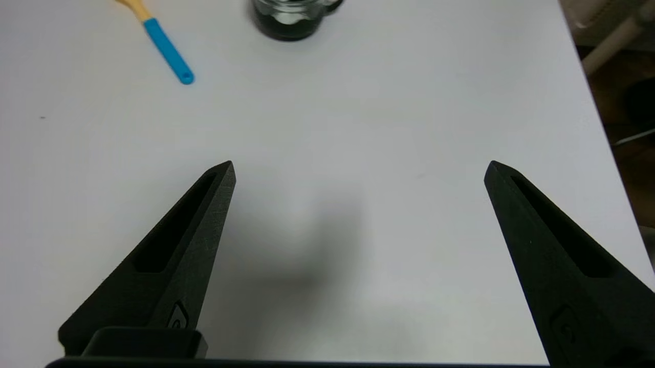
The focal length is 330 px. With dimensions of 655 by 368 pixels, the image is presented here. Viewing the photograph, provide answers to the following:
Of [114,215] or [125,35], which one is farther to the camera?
[125,35]

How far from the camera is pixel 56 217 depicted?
0.255 m

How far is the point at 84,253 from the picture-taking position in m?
0.248

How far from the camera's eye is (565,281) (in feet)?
0.263

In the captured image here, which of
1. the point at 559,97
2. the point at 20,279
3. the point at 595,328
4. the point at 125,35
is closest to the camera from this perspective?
the point at 595,328

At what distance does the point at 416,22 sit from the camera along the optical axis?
0.386m

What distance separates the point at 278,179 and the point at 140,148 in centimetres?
12.1

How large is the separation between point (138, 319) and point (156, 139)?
0.260m

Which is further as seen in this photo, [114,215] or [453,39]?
[453,39]

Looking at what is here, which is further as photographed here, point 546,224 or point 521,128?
point 521,128

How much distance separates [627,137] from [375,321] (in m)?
1.680

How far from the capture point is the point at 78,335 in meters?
0.064

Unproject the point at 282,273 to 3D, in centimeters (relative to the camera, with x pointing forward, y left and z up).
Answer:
(26.0, 3.7, -6.6)

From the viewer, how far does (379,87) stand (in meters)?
0.342

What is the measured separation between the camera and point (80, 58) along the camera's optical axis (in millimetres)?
313

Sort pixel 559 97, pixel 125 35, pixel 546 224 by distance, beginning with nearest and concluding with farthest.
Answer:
pixel 546 224 < pixel 125 35 < pixel 559 97

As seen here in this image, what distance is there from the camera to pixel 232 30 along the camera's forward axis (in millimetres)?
348

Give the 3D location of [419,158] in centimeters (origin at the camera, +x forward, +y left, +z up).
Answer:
(31.5, -8.5, 2.9)

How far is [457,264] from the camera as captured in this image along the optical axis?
27.9 centimetres

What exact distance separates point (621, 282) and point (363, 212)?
21.5 cm

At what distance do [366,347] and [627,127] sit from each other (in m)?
1.738

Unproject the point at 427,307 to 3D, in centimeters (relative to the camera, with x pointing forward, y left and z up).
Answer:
(26.3, -7.7, -9.4)

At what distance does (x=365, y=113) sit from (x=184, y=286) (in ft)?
0.892
